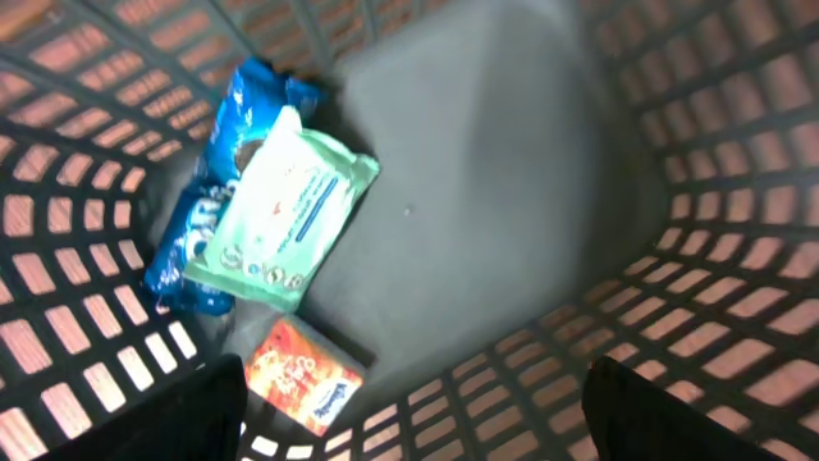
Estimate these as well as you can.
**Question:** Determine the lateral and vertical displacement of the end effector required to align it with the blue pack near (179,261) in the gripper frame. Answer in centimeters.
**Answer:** left by 16.1 cm, then down by 7.4 cm

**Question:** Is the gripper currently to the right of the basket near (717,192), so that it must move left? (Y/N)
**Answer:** N

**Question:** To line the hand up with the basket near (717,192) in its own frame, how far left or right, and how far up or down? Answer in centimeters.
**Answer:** right by 20.8 cm, then down by 2.8 cm

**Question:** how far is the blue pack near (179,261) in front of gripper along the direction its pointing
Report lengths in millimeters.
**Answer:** about 177 mm

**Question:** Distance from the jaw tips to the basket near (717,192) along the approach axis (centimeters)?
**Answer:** about 19.3 cm

